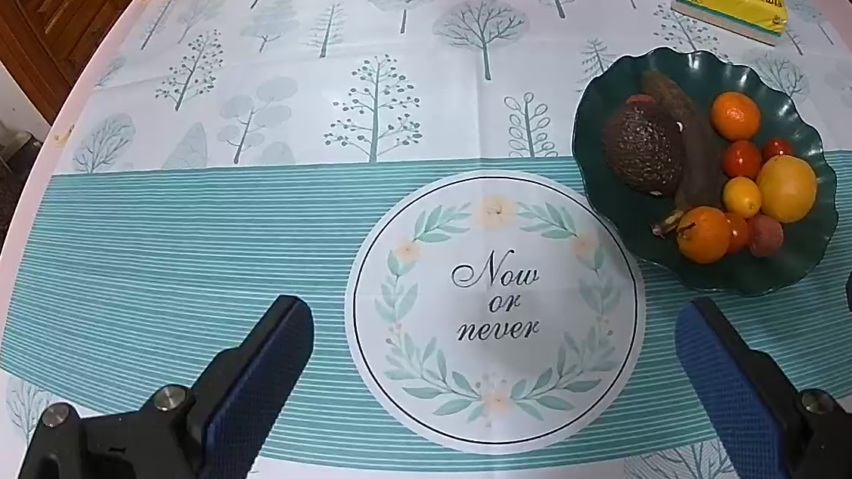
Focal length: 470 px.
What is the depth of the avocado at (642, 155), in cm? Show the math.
Actual size ≈ 6.4 cm
Opposite edges: (642, 102), (642, 191)
Size in the image = 191 - 102 = 89 px
Distance = focal length × actual size / size in the image = 470 × 6.4 / 89 = 33.8 cm
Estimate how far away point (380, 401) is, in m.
0.262
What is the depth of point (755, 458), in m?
0.062
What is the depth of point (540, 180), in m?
0.355
